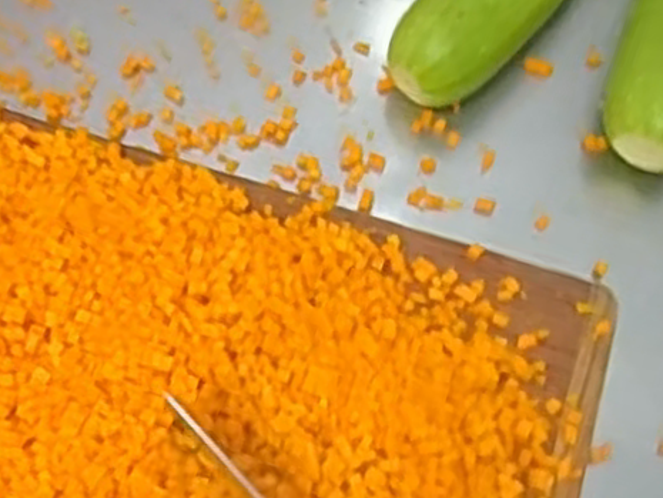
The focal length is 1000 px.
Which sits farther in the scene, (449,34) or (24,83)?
(24,83)

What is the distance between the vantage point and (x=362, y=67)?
2.247ft

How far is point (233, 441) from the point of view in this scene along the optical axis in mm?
540

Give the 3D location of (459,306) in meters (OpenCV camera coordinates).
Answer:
(0.075, 0.033, 0.586)

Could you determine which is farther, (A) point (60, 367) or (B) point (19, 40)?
(B) point (19, 40)

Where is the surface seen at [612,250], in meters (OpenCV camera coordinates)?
(0.180, 0.000, 0.645)

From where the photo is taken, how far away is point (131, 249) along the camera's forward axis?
1.922ft

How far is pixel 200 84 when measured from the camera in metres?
0.68

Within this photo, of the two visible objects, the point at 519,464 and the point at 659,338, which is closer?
the point at 519,464

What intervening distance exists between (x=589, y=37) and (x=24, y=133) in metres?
0.39

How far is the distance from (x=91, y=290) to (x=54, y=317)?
25 millimetres

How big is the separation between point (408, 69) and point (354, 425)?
0.23m

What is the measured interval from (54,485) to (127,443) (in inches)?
1.65

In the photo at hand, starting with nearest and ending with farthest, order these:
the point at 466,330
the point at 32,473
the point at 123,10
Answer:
the point at 32,473 → the point at 466,330 → the point at 123,10

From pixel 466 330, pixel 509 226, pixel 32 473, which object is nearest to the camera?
pixel 32 473

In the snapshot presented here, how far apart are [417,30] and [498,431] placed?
24.8 cm

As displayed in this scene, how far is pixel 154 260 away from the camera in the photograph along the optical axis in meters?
0.58

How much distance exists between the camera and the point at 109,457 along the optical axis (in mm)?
522

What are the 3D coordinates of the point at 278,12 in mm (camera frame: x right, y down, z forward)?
(-38, -169, 702)

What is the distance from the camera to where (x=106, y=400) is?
0.54 meters

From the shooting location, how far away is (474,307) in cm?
58.4

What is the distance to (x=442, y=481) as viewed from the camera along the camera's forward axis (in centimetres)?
53.5

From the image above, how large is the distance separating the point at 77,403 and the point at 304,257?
0.495 feet
